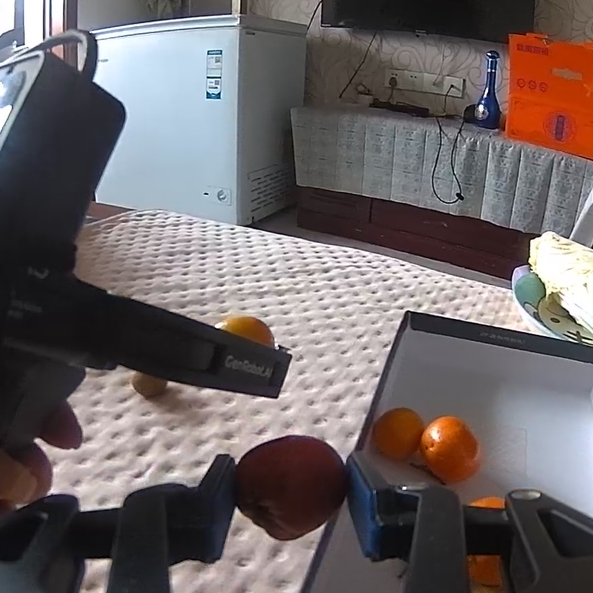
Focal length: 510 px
Along the viewing direction, how far away is the dark red fruit?
0.123 m.
Find the true width of the dark red fruit.
0.029 m.
